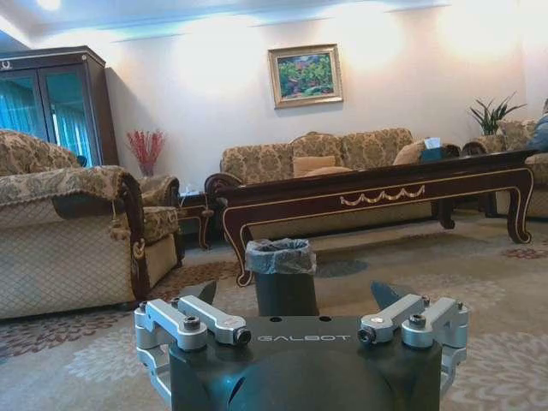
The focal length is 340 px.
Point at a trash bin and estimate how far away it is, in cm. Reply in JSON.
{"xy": [282, 265], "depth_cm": 114.5}
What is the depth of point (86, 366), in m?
1.07
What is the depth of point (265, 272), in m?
1.17
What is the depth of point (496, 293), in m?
1.21
